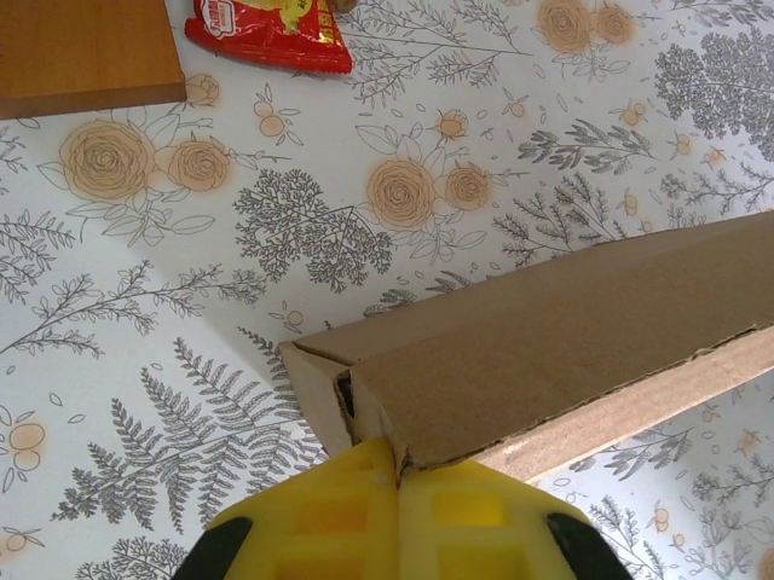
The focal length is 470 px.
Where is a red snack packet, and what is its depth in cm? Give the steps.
Location: (281, 33)
Edges: (188, 36), (340, 36)
Span in the image = 340 − 188 = 152 px
Real span ≈ 7.6 cm
Distance = focal length × real span ÷ span in the image = 470 × 7.6 ÷ 152 = 23.5 cm
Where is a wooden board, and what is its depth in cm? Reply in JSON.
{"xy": [74, 54], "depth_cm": 20.7}
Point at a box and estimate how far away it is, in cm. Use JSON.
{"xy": [520, 371], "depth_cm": 9.5}
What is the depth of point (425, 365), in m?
0.100
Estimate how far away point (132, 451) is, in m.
0.213
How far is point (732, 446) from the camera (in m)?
0.316
